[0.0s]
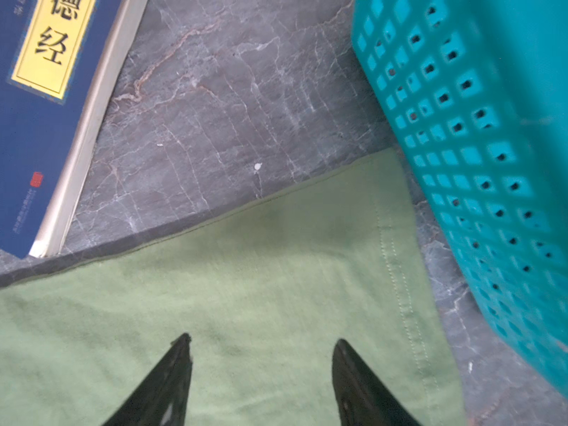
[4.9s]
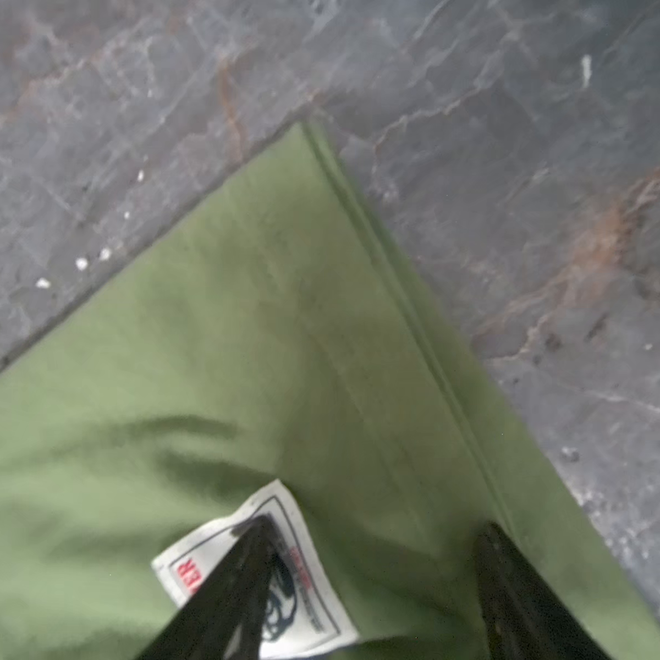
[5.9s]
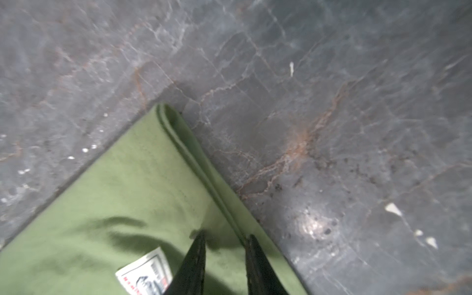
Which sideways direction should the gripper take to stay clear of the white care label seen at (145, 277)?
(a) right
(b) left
a

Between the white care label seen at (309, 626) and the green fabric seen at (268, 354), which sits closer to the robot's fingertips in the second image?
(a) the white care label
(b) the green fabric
a

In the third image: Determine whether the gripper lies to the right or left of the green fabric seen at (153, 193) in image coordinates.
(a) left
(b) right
b

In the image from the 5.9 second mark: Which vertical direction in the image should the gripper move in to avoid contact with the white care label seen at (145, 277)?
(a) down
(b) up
b

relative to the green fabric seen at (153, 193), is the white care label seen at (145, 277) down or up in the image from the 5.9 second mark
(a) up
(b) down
b

